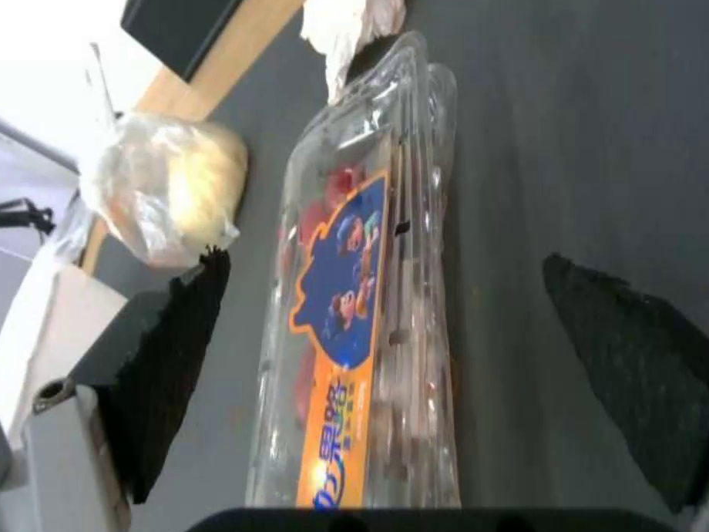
Looking through the camera, pixel <210, 370> is about 27.7cm away.
Pixel <31, 49> lies at a distance from pixel <467, 492> of about 87.6cm.
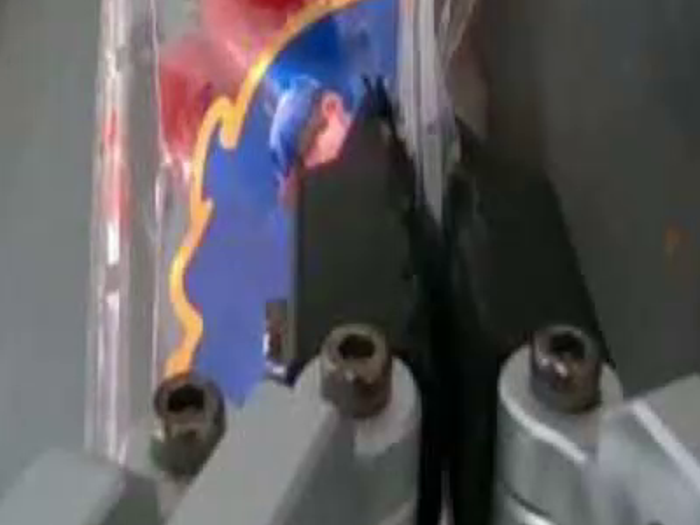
Looking through the camera, pixel <643, 373> is about 13.0cm away.
Pixel <571, 76> lies at a distance from pixel <338, 482> of about 8.0cm.
